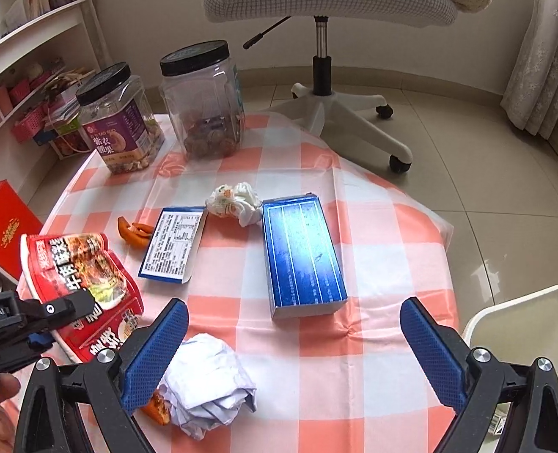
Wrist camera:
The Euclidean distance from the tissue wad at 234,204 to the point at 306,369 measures 17.3 cm.
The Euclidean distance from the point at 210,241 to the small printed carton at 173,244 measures 4.1 cm.
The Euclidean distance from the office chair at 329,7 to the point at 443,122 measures 81.5 cm.
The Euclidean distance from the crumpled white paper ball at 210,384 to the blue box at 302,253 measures 12.7 cm.
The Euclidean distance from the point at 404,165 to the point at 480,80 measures 89.2 cm.
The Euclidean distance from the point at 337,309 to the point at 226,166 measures 24.2 cm.
